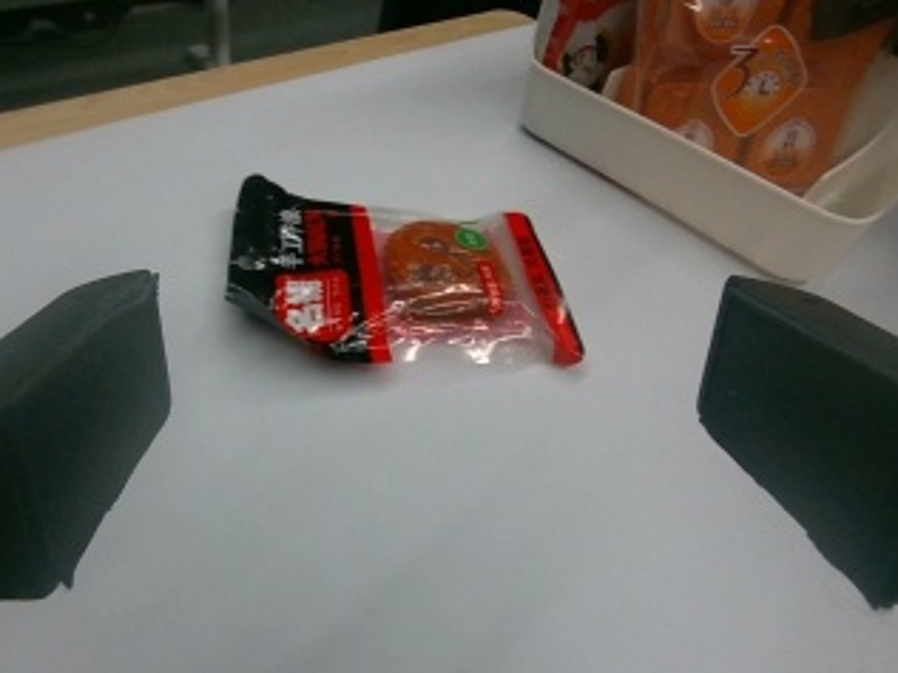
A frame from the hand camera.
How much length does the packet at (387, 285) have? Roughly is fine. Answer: about 15 centimeters
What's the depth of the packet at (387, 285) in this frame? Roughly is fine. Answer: about 28 centimeters
